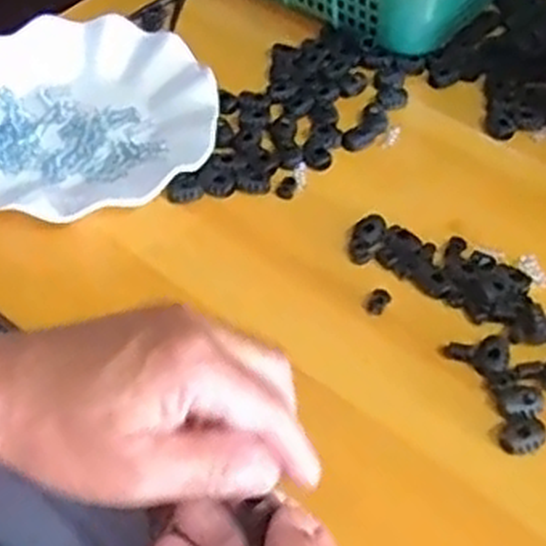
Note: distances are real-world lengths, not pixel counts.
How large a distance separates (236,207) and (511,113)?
20.3 centimetres

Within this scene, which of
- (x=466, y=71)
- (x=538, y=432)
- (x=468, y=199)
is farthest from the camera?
(x=466, y=71)

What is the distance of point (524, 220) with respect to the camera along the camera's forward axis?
1.813 ft

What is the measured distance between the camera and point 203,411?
0.360 m

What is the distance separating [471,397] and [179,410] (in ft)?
0.626

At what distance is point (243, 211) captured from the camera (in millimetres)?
557

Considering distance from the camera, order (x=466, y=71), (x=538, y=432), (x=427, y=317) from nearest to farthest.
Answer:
1. (x=538, y=432)
2. (x=427, y=317)
3. (x=466, y=71)

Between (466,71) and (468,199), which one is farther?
(466,71)

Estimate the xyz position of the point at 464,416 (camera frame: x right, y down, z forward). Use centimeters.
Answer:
(9.8, 7.3, 48.3)

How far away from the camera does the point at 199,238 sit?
55.3 cm

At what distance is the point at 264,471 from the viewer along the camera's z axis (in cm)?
37.4

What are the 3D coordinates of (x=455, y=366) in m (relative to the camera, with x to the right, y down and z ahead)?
(0.096, 0.049, 0.492)

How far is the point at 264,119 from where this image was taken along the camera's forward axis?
0.600 metres

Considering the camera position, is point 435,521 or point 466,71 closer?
point 435,521

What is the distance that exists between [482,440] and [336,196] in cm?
16.9

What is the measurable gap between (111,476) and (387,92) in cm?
36.7

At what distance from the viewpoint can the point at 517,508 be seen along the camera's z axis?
0.463 metres

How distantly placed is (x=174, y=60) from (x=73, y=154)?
10.1 cm

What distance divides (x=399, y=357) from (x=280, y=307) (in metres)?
0.072

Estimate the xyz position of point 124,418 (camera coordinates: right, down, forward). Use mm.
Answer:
(-54, 53, 342)

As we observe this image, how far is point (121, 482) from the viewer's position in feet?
1.145

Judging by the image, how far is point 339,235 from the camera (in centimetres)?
54.1

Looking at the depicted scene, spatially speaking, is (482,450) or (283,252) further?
(283,252)
